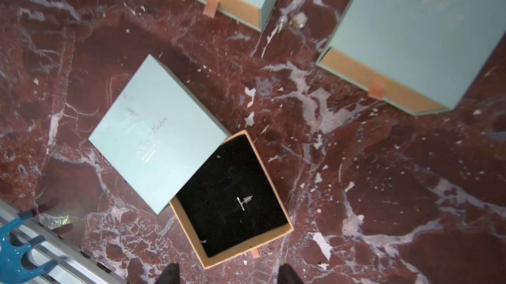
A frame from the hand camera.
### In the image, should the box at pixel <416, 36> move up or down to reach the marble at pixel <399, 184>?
down

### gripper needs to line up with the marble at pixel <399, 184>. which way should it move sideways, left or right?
right

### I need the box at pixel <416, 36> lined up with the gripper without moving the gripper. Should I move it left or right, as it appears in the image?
left

